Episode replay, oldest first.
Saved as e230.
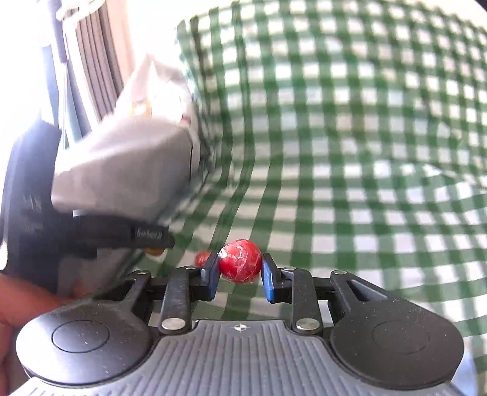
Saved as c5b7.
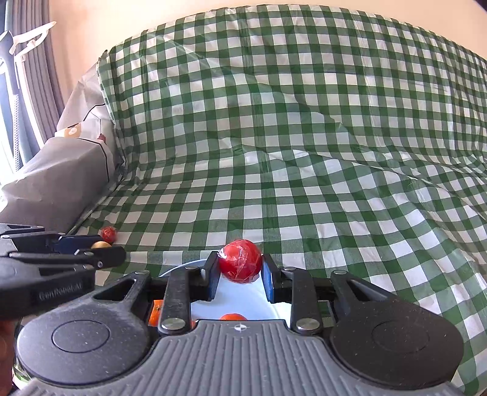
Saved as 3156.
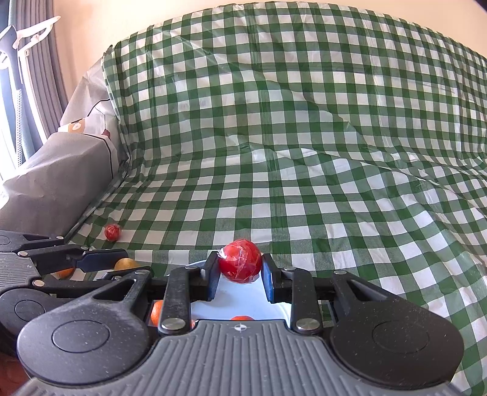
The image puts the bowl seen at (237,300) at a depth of 27.0cm.
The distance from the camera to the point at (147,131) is 58.9cm.
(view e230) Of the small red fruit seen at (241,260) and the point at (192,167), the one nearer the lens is the small red fruit seen at (241,260).
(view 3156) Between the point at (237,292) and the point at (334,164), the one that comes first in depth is the point at (237,292).
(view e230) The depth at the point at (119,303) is 6.2cm.
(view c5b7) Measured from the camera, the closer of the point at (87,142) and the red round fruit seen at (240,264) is the red round fruit seen at (240,264).
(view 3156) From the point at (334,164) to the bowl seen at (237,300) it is 35.4cm.
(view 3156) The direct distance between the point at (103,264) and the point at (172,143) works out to 46.9cm.
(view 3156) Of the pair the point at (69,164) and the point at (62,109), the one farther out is the point at (62,109).
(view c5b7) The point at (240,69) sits 52.0cm from the camera.
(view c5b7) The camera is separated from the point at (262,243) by 35.8cm.
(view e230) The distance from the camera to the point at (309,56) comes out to 40.3cm.
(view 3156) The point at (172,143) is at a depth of 58.5cm.
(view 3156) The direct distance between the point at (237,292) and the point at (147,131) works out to 51.6cm.
